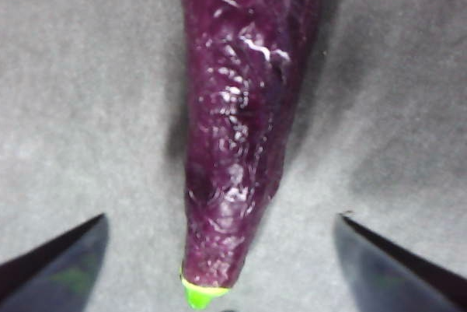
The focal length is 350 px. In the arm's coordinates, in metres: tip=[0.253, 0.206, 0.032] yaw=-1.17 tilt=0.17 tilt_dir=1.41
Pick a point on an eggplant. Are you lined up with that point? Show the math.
Eggplant: pixel (250, 19)
Spot straight below the gripper: (224, 222)
Gap right in the image ≈ 0.008 m
Gap up in the image ≈ 0.070 m
Image right, in the arm's axes = (cos(yaw), sin(yaw)) = (cos(-1.17), sin(-1.17)) = (0.390, -0.921)
Image up, in the arm's axes = (-sin(yaw), cos(yaw)) = (0.921, 0.390)
Move = gap right * image right + gap up * image up = 0.008 * (0.390, -0.921) + 0.070 * (0.921, 0.390) = (0.068, 0.020) m
New position = tip + move = (0.253, 0.206) + (0.068, 0.020) = (0.321, 0.226) m
Length of the move = sqrt(0.068^2 + 0.020^2) = 0.071 m
Lined up (within 0.02 m)? 0.071 >= 0.02, so no
